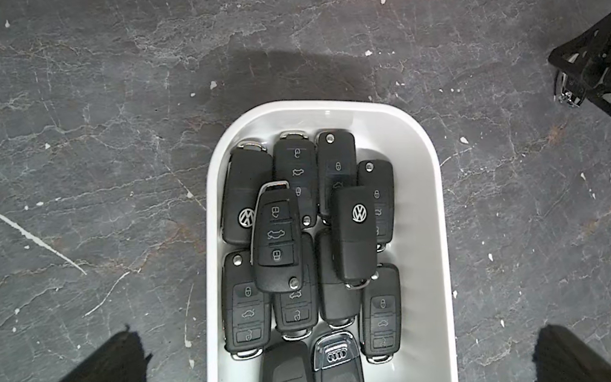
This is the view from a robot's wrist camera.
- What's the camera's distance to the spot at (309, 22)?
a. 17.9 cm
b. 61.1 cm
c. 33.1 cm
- c
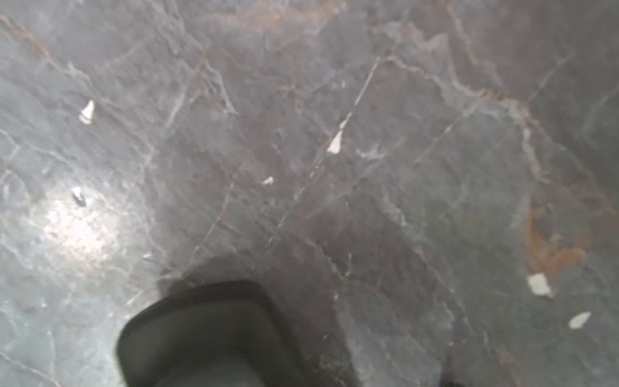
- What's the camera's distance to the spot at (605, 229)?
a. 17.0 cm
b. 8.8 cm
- b
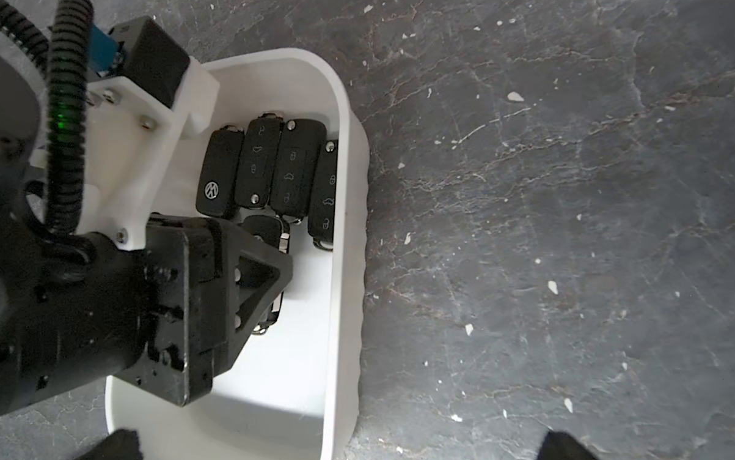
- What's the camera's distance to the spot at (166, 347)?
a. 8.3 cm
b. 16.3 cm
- b
